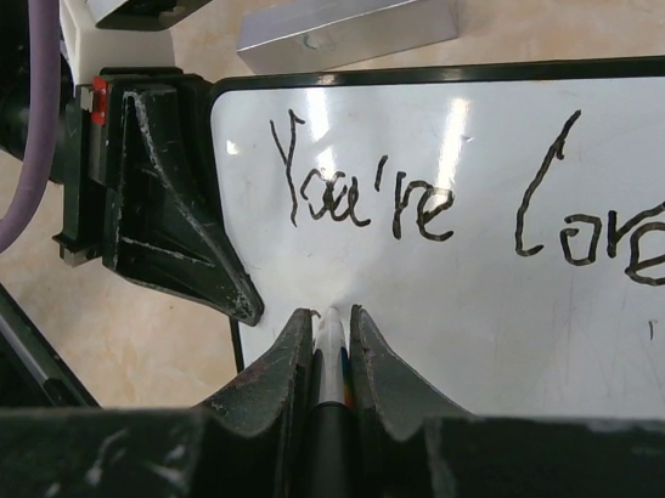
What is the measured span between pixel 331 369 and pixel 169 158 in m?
0.151

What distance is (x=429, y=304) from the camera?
192 mm

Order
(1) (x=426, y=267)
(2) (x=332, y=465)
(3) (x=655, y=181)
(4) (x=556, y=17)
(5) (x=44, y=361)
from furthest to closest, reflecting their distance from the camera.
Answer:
(5) (x=44, y=361) → (4) (x=556, y=17) → (1) (x=426, y=267) → (3) (x=655, y=181) → (2) (x=332, y=465)

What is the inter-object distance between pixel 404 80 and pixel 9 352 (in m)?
0.453

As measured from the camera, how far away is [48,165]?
14.2cm

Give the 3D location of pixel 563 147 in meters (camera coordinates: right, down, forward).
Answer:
(0.074, -0.032, 0.149)

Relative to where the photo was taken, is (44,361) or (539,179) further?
(44,361)

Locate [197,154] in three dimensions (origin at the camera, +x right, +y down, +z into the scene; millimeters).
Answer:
(-65, -46, 234)

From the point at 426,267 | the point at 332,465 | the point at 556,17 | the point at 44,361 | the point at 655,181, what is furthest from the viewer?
the point at 44,361

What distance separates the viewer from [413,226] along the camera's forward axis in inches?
7.29

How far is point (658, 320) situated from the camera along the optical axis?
0.150 metres

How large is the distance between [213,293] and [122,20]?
0.129m

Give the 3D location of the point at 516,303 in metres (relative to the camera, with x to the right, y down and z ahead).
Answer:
(0.068, 0.020, 0.173)

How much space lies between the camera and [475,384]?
191 millimetres

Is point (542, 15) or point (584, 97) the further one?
point (542, 15)

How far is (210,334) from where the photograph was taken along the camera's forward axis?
1.166 ft

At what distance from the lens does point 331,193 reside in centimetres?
20.0

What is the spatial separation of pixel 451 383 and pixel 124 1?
0.658 feet

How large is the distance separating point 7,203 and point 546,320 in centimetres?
57.9

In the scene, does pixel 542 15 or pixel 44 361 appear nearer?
pixel 542 15

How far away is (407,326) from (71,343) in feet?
1.128

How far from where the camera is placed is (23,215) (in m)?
0.149

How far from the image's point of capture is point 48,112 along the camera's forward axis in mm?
134
